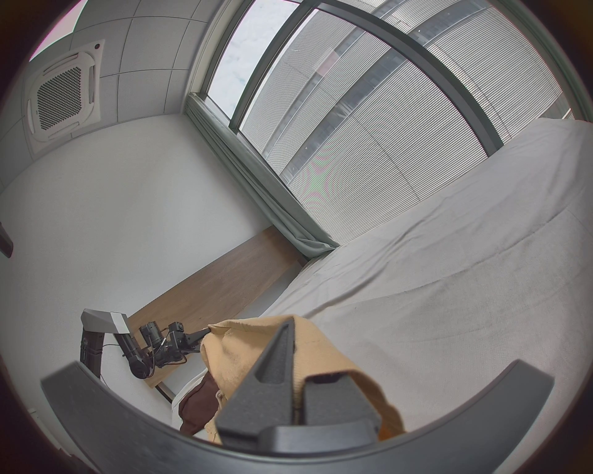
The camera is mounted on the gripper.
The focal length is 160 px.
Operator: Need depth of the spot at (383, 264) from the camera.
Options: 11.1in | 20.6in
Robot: 20.6in
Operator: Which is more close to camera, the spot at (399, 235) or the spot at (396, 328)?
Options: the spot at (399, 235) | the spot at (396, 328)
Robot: the spot at (396, 328)
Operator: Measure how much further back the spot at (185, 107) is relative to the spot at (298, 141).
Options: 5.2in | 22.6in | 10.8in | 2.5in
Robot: 10.8in
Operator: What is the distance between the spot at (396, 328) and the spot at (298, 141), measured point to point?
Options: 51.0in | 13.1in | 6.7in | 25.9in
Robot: 51.0in
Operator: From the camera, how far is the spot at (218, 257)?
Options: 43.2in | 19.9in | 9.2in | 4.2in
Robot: 43.2in
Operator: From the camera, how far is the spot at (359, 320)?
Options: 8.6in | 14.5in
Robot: 14.5in
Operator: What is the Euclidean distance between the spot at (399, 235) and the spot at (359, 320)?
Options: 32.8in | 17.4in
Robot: 17.4in
